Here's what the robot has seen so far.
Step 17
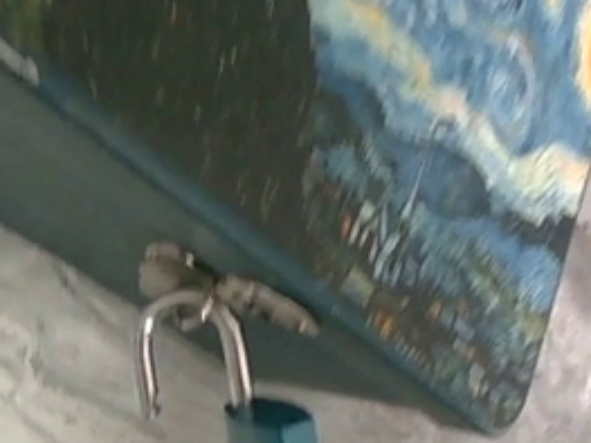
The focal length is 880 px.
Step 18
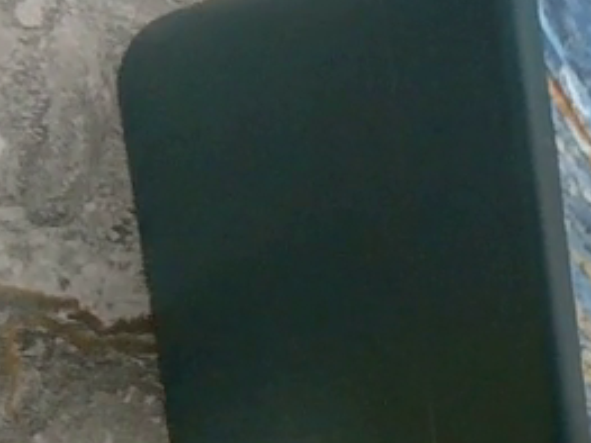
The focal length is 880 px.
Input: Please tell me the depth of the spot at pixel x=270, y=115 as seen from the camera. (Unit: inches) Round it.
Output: Its depth is about 4 inches.
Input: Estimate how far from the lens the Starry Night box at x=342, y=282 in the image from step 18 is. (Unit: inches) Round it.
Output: Close to 3 inches.
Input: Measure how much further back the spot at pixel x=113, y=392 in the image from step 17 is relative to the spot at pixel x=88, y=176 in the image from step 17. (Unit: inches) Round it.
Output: 3 inches, approximately.
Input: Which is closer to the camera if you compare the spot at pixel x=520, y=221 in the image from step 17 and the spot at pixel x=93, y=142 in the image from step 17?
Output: The spot at pixel x=93, y=142 in the image from step 17 is nearer the lens.
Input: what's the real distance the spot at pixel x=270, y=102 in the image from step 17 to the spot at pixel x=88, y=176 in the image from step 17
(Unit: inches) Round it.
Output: Approximately 1 inch.
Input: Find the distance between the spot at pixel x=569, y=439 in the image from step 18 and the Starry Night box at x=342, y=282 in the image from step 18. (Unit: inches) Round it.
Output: Approximately 1 inch.
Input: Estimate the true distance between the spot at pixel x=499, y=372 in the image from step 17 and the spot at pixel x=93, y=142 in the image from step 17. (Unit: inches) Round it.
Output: I get 5 inches.
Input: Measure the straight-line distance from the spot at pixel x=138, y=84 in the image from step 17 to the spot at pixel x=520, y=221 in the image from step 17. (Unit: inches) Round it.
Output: The distance is about 4 inches.
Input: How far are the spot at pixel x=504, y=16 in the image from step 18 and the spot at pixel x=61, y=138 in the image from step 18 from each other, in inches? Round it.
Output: It comes to 3 inches.
